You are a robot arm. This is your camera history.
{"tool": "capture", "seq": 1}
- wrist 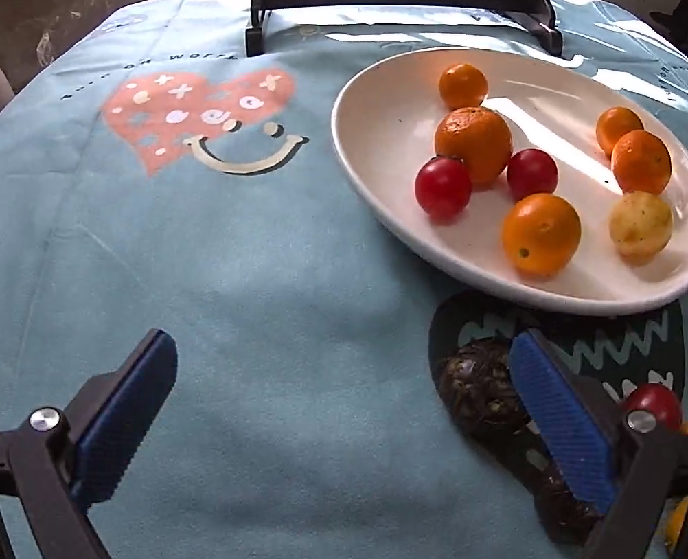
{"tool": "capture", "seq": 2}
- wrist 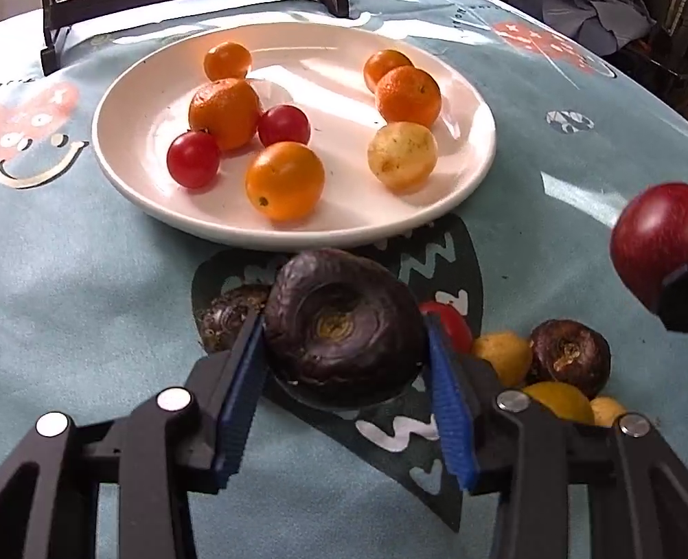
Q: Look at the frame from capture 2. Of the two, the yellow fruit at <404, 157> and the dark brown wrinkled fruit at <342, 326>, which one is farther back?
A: The yellow fruit.
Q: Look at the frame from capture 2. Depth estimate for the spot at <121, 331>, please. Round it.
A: 17 cm.
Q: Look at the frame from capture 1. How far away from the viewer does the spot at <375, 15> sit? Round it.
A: 42 cm.
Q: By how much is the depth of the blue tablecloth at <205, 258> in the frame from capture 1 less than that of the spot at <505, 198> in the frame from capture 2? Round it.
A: 4 cm.
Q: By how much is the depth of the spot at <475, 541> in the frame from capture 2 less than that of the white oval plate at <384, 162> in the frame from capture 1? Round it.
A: 11 cm.
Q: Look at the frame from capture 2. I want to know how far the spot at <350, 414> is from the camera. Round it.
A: 17 cm.
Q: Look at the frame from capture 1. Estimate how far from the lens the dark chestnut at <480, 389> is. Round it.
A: 15 cm.
